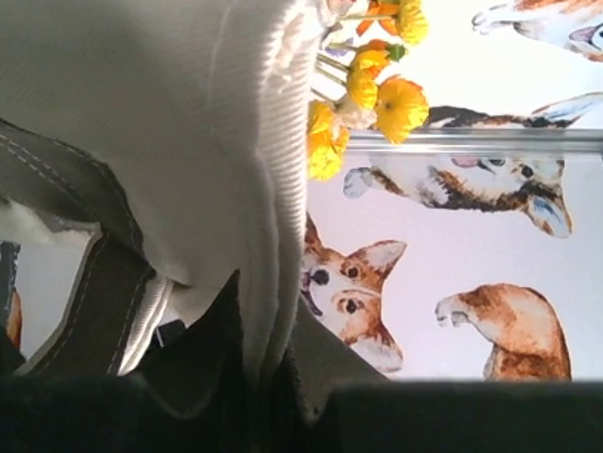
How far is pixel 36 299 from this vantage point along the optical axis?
35.25 inches

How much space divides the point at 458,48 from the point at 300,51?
28.86 inches

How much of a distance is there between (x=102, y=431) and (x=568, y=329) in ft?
3.197

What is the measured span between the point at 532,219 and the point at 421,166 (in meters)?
0.196

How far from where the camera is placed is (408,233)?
0.948 metres

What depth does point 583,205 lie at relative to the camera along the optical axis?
3.184ft

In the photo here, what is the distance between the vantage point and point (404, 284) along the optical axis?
0.918m

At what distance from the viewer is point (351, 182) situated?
0.975 meters

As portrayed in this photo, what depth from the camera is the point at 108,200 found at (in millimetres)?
149

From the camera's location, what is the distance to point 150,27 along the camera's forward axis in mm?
101

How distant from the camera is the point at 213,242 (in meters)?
0.133

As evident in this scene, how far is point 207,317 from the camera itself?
10.7 cm

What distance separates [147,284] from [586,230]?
3.087 feet

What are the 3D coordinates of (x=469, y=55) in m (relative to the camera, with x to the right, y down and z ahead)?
(0.225, -0.231, 0.788)

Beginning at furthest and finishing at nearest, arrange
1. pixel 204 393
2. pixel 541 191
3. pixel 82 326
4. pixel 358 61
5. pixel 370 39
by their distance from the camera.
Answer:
pixel 541 191
pixel 370 39
pixel 358 61
pixel 82 326
pixel 204 393

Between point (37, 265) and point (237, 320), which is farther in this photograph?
point (37, 265)

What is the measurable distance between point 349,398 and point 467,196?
3.200 ft

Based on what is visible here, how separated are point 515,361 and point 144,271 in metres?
0.829

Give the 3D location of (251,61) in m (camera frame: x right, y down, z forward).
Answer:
(-0.008, -0.028, 0.097)

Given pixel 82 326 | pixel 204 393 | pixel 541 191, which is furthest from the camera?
pixel 541 191

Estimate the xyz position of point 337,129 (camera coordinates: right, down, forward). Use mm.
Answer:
(35, -95, 572)

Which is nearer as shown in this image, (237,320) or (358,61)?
(237,320)
